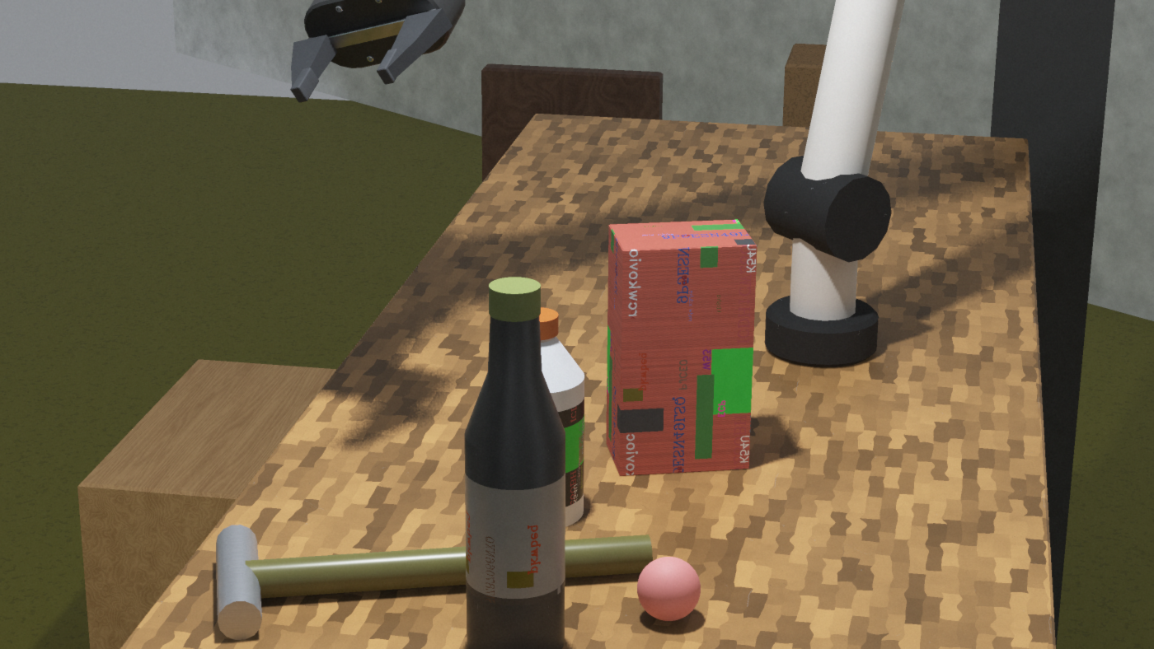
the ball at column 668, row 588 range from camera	1.36 m
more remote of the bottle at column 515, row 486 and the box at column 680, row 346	the box
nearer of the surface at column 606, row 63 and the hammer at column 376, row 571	the hammer at column 376, row 571
